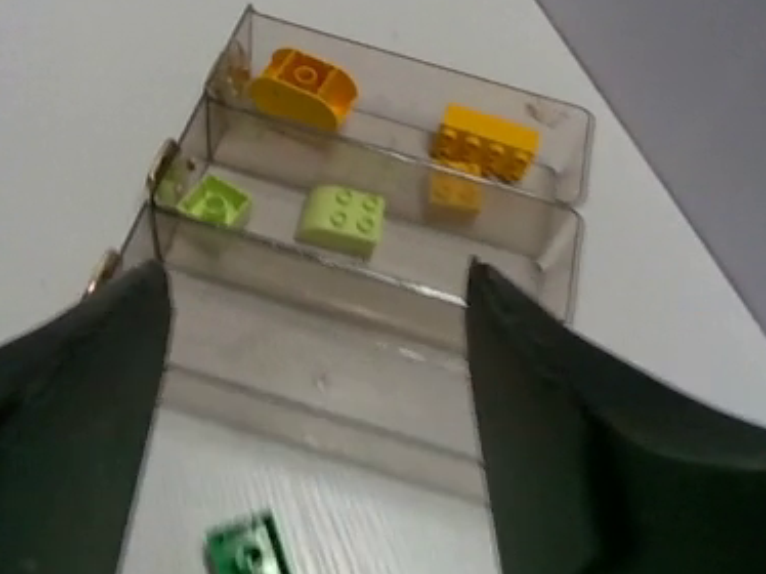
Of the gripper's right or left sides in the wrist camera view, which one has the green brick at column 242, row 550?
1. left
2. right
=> 1. left
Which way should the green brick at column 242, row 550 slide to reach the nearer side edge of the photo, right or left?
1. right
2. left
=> 2. left
